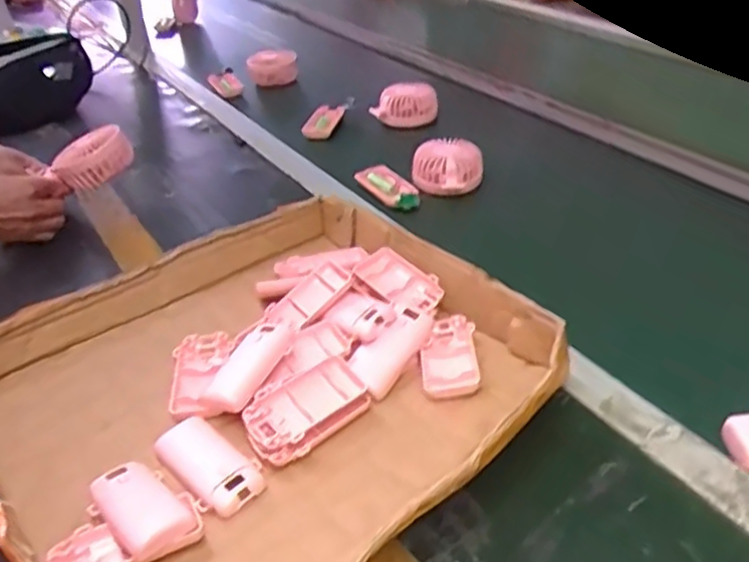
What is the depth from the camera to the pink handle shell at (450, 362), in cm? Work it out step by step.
Edge pixels: (451, 315), (451, 398)
Physical size across the view ≈ 7.1 cm
Size in pixels = 398 - 315 = 83 px
Focal length ≈ 660 px
Depth = focal length * physical size / size in pixels = 660 * 7.1 / 83 = 56.5 cm
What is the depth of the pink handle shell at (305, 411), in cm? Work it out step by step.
Edge pixels: (252, 448), (363, 383)
Physical size across the view ≈ 10.1 cm
Size in pixels = sqrt((363 - 252)^2 + (448 - 383)^2) = 129 px
Depth = focal length * physical size / size in pixels = 660 * 10.1 / 129 = 51.7 cm
